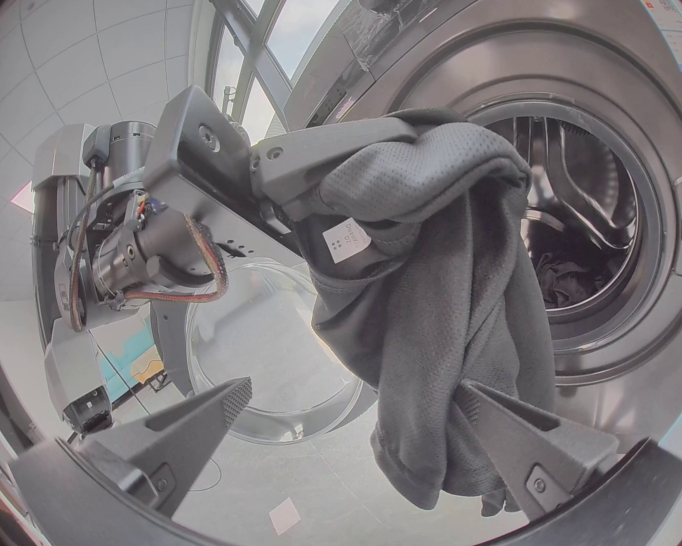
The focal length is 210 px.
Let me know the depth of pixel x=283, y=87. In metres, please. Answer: It's 1.094 m away.
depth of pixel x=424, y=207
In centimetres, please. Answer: Estimated at 6.6 cm.
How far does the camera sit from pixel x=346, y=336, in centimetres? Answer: Somewhere near 12.2 cm.
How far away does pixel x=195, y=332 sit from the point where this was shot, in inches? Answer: About 11.6 in from the camera.
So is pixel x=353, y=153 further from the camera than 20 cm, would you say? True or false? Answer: false
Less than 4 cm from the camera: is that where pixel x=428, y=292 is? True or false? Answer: false
